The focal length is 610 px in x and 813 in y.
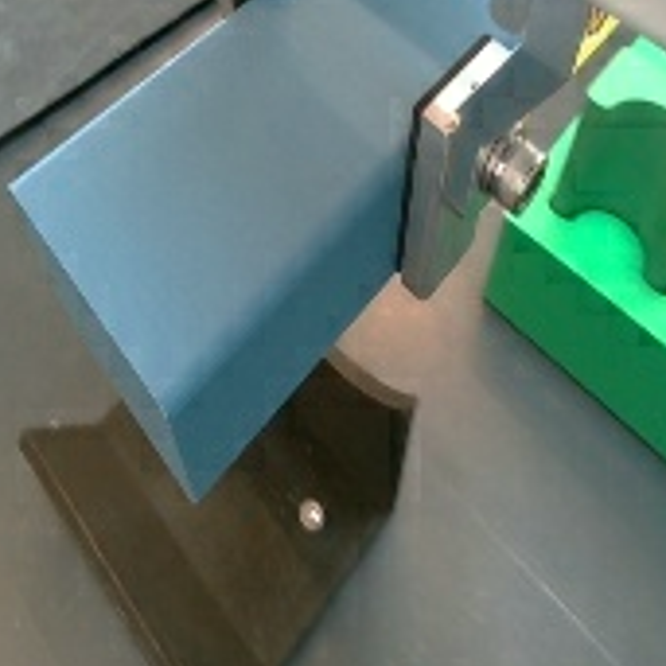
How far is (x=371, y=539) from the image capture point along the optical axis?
0.889 feet

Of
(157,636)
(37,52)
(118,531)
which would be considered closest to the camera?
(157,636)

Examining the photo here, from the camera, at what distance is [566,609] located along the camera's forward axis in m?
0.26

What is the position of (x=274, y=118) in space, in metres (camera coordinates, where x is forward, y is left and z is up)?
(0.121, 0.012, 0.032)

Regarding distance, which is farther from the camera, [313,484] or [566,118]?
[566,118]

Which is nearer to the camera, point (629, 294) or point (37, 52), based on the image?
point (629, 294)

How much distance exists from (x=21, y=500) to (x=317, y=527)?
13.5cm

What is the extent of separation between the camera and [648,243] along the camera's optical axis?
274 mm

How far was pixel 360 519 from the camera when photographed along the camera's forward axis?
267 millimetres

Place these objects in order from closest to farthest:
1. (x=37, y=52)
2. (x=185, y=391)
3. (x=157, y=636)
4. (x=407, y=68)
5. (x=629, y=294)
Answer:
1. (x=185, y=391)
2. (x=407, y=68)
3. (x=157, y=636)
4. (x=629, y=294)
5. (x=37, y=52)

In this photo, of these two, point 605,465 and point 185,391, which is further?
point 605,465

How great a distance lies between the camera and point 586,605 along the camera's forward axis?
262 mm

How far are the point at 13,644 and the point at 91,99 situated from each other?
0.25 meters

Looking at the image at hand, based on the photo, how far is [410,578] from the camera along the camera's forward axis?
0.27 metres

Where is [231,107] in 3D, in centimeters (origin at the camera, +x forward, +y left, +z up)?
(12.2, 2.1, 3.5)

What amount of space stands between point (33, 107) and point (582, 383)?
0.34 m

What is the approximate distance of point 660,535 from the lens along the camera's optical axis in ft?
0.90

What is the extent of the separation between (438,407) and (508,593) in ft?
0.23

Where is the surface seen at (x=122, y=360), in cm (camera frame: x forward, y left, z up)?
(10.6, 3.7, -0.4)

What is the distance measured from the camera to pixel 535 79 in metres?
0.12

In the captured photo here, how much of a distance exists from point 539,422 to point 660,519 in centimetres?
5.9

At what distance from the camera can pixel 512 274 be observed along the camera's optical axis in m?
0.30

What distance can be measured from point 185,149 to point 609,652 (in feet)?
0.76
